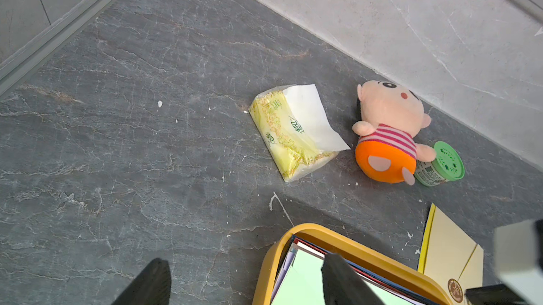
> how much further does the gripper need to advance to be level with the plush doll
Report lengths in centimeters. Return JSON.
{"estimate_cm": 29.8}
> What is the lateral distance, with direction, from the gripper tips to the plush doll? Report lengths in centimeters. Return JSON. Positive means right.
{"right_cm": 23.9}
